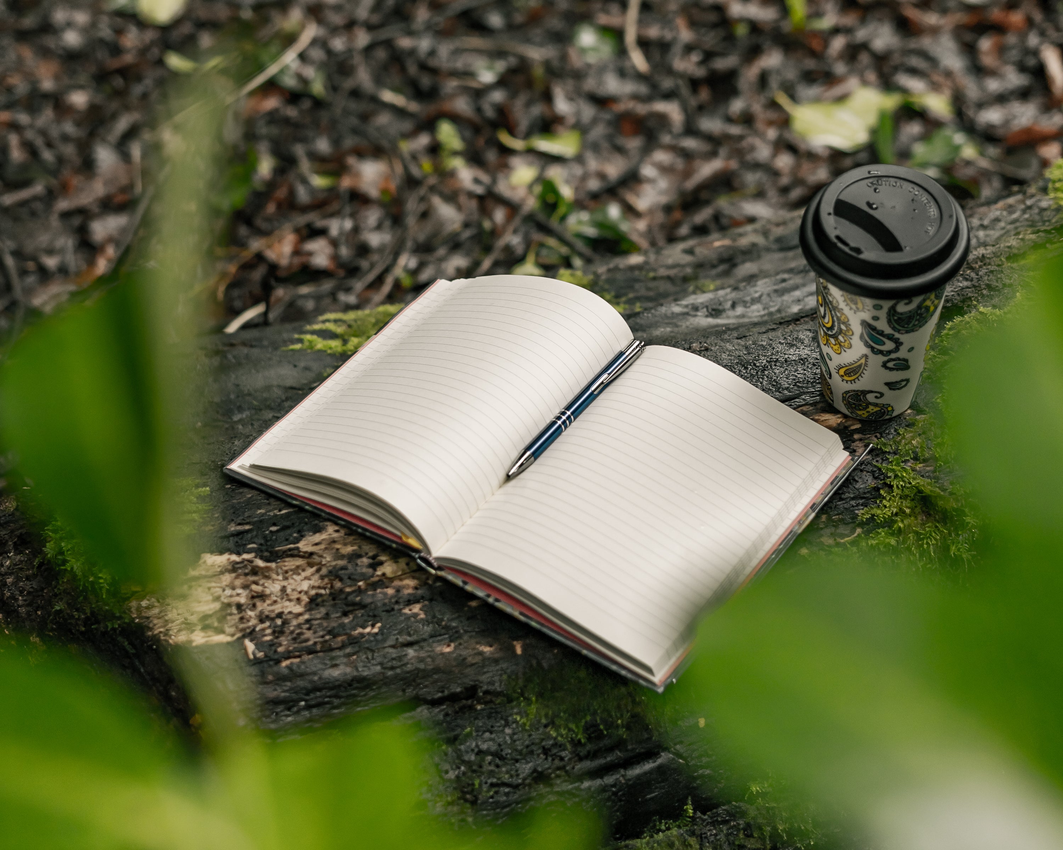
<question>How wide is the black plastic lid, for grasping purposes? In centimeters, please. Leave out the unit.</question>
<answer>8.6</answer>
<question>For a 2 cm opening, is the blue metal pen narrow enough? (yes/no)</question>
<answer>yes</answer>
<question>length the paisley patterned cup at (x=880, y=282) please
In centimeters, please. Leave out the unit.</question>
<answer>13.0</answer>
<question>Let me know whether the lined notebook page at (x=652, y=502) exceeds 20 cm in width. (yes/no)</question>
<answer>no</answer>
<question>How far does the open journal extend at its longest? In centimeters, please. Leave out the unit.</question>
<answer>28.7</answer>
